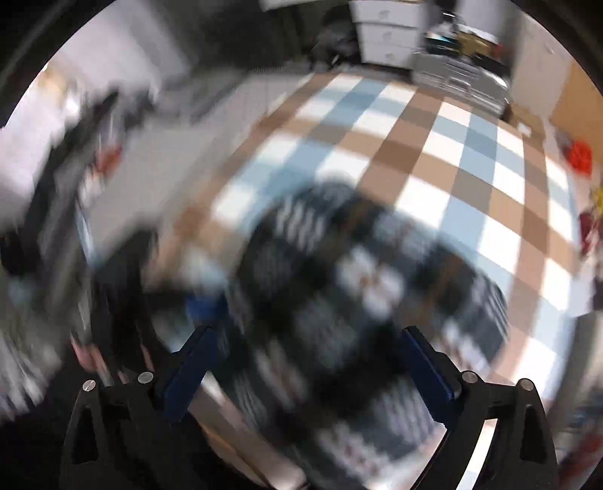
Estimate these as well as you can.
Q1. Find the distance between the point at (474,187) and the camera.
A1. The distance between the lens and the point at (474,187) is 259mm.

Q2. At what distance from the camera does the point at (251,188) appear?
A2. The distance from the camera to the point at (251,188) is 331mm.

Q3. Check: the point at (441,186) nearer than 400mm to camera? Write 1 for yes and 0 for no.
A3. 1

